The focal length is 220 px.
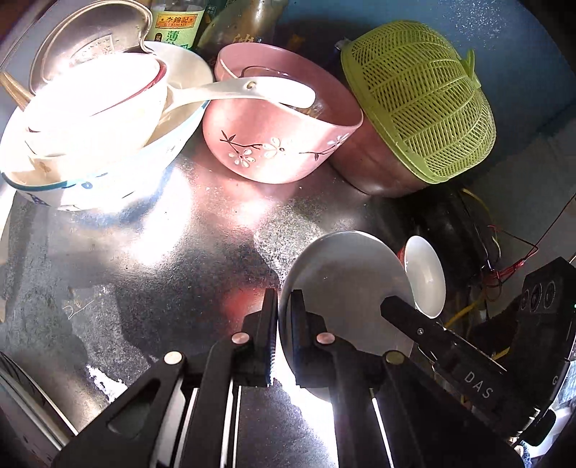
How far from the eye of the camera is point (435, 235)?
32.4 cm

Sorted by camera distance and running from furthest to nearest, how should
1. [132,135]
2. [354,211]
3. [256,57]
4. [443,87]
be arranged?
[354,211] > [256,57] > [443,87] > [132,135]

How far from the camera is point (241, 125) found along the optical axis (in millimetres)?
156

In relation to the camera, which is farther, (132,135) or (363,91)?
(363,91)

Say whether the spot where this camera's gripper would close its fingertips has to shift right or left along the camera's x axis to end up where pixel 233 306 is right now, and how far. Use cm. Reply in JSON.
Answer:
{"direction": "left", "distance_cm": 4.5}

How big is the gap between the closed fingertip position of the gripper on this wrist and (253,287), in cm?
6.8

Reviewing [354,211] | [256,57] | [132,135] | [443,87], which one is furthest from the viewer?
[354,211]

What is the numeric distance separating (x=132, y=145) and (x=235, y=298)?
14.4cm

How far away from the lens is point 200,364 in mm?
69

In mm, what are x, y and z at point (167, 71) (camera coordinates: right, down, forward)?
(-86, -122, 107)

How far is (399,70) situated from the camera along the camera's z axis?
0.476 ft

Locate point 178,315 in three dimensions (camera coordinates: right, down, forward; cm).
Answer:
(-8.7, 6.0, 15.3)

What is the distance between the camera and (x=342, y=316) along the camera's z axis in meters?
0.15

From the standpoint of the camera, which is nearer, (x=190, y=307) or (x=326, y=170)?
(x=190, y=307)

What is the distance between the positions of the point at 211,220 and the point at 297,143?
0.338ft

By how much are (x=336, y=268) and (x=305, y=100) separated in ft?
0.36

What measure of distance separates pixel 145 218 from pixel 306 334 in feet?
0.55

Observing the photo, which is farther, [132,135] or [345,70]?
[345,70]

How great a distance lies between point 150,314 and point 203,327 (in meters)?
0.04

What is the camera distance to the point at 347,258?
150mm

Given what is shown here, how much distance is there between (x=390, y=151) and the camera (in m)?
0.22

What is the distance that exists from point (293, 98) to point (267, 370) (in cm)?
13.0

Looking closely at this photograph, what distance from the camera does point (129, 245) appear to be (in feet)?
0.50

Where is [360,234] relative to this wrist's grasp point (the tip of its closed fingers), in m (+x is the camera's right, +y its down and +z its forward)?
(0.047, -0.038, 0.006)

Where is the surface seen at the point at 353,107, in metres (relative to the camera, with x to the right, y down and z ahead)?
(0.071, -0.142, 0.200)

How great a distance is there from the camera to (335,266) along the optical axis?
0.15 metres

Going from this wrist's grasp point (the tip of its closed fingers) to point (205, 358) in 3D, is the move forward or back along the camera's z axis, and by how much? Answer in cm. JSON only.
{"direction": "back", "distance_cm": 5.9}
